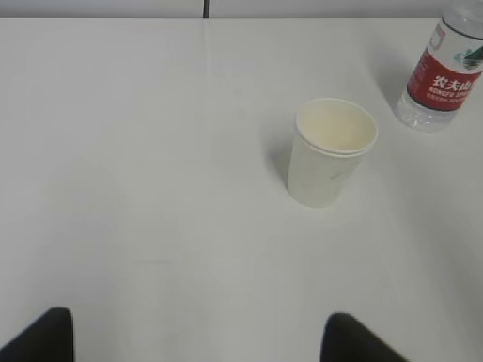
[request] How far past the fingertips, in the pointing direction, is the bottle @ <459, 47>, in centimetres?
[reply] Roughly 35.8 cm
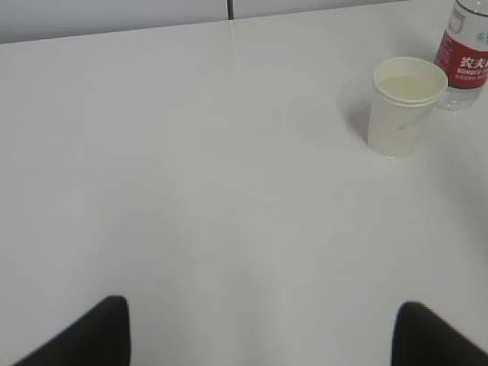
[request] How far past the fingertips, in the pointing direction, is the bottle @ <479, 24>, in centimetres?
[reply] Roughly 36.9 cm
